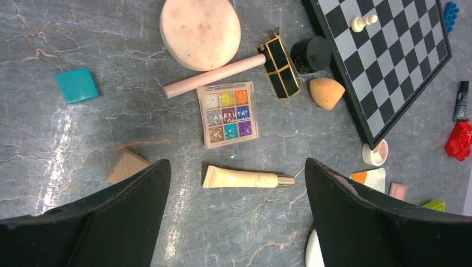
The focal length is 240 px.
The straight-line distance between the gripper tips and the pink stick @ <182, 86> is 13.7cm.
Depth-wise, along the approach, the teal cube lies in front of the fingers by 8.0cm.
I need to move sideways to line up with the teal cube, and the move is 13.4cm to the left.
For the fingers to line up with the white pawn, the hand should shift 17.6cm to the right.
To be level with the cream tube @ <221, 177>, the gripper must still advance 5.9cm.
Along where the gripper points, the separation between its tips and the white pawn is 26.0cm.
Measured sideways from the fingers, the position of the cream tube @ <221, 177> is 1.9cm to the left.
